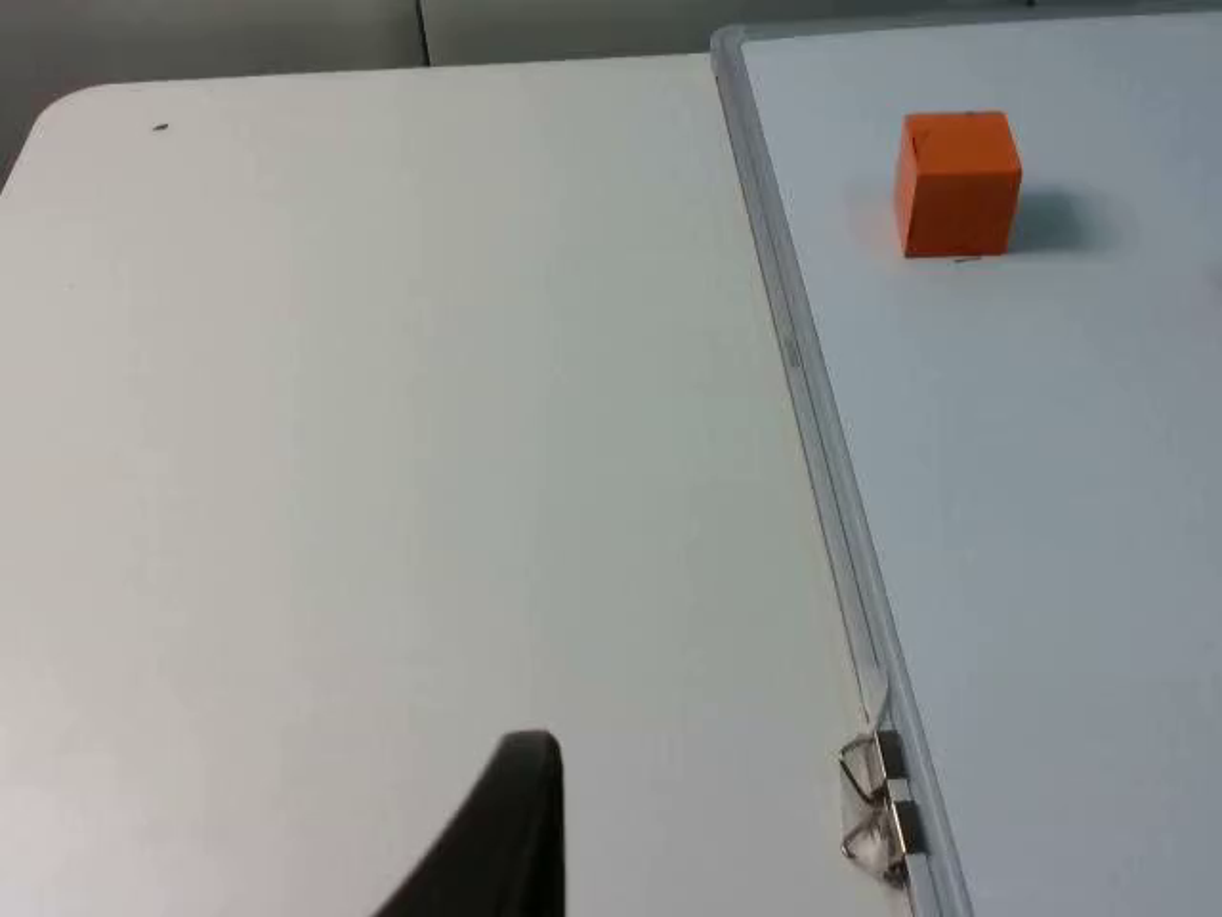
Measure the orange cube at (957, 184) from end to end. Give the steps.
Real size ≈ 6.8 cm
Opposite edges: (957, 113), (957, 255)
Size in the image = 255 - 113 = 142 px
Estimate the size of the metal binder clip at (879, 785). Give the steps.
Real size ≈ 5.3 cm
Opposite edges: (877, 730), (884, 881)
Size in the image = √((884 - 877)² + (881 - 730)²) = 151 px
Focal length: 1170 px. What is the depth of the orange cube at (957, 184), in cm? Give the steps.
Depth = focal length · real size / size in the image = 1170 · 6.8 / 142 = 56.0 cm
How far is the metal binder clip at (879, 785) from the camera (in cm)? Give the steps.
Depth = focal length · real size / size in the image = 1170 · 5.3 / 151 = 41.1 cm
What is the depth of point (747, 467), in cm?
52.1
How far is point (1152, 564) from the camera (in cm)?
47.2
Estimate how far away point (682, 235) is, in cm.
63.1
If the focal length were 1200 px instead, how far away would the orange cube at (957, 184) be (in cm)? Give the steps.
Depth = focal length · real size / size in the image = 1200 · 6.8 / 142 = 57.5 cm
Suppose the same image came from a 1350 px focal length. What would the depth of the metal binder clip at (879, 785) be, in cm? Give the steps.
Depth = focal length · real size / size in the image = 1350 · 5.3 / 151 = 47.4 cm
